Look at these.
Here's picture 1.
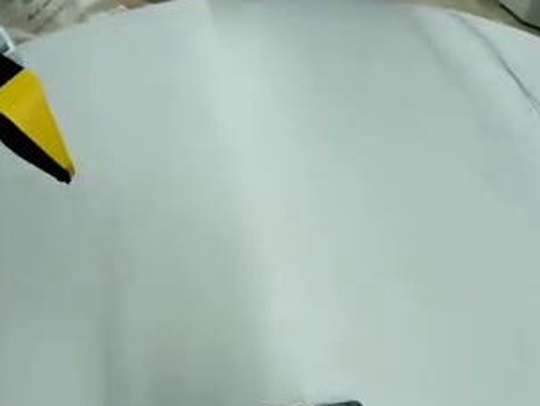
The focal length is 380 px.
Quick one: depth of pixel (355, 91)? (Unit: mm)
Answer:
approx. 332 millimeters
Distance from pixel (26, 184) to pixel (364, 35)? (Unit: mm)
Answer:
approx. 378 millimeters
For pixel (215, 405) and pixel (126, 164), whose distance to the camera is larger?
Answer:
pixel (126, 164)
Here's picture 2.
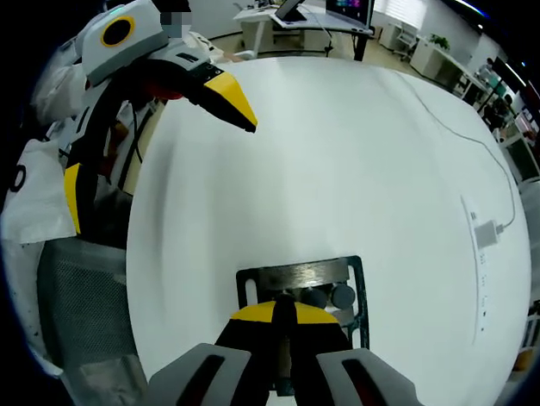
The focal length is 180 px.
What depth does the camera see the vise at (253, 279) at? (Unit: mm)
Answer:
approx. 180 millimeters
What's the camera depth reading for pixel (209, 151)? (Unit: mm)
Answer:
approx. 259 millimeters
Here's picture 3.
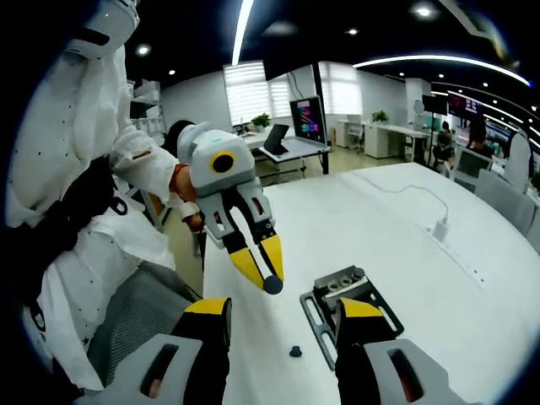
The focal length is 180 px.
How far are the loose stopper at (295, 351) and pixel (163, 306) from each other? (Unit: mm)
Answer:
approx. 225 millimeters
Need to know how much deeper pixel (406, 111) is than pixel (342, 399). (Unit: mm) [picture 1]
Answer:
approx. 144 millimeters
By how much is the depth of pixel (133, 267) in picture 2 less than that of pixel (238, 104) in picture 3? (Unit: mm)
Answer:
3394 millimeters
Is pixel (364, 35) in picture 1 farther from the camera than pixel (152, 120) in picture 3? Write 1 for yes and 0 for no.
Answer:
0
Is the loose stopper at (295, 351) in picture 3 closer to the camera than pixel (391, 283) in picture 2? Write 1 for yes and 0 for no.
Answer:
0
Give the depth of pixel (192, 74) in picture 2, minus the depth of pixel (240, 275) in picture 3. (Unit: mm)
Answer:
-263 millimeters
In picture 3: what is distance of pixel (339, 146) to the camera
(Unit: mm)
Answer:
approx. 4094 millimeters
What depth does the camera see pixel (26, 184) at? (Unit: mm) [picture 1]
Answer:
approx. 264 millimeters
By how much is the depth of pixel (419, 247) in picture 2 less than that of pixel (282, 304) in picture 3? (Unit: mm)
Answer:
114 millimeters
